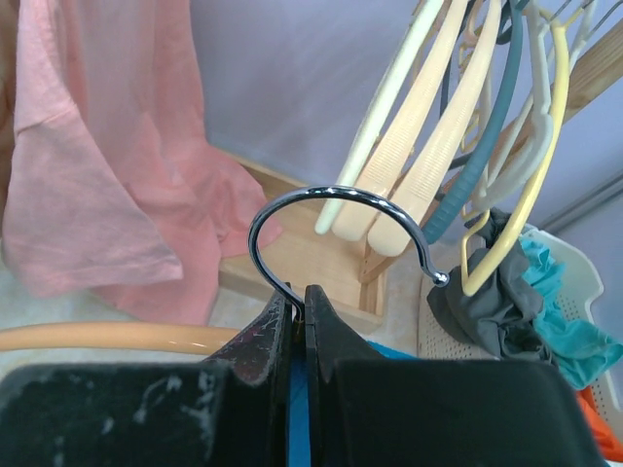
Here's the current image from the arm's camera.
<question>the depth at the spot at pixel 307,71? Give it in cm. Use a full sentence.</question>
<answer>The spot at pixel 307,71 has a depth from the camera of 66.1 cm.</answer>
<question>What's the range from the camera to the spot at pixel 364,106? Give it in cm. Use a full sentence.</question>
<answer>The spot at pixel 364,106 is at a depth of 69.5 cm.</answer>
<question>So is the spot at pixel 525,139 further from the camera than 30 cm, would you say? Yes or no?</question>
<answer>yes</answer>
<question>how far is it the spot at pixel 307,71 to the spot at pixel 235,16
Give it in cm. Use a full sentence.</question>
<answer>distance from the spot at pixel 307,71 to the spot at pixel 235,16 is roughly 14.4 cm</answer>
